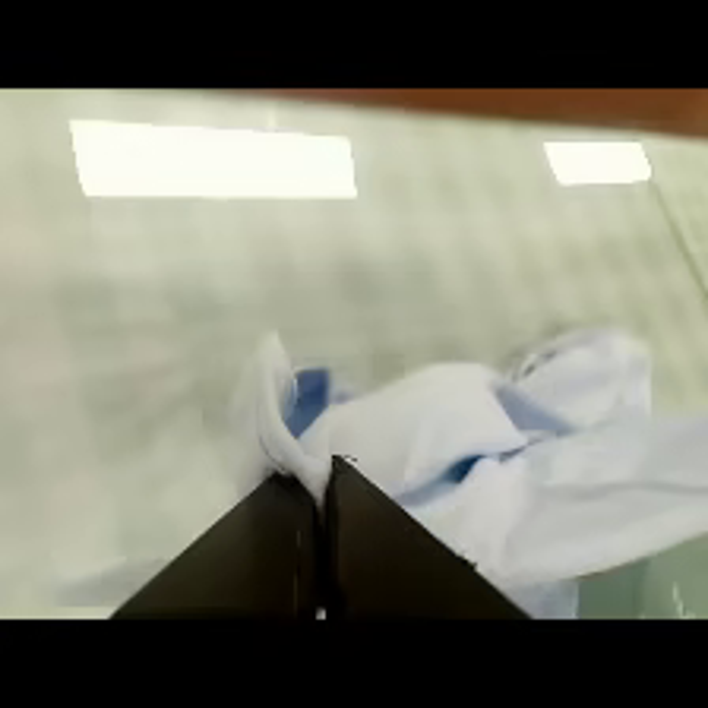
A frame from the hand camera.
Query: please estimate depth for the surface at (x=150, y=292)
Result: 52.0cm.
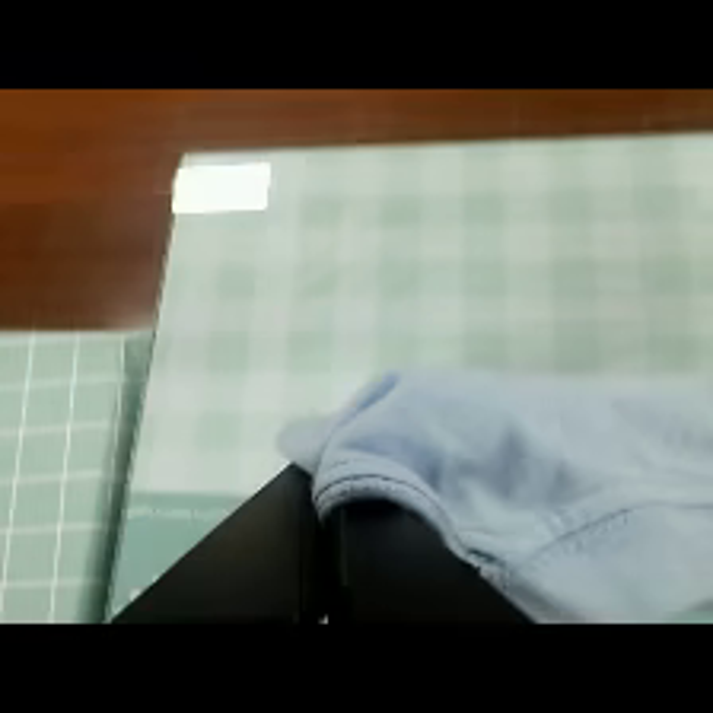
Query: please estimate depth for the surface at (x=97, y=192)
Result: 81.7cm.
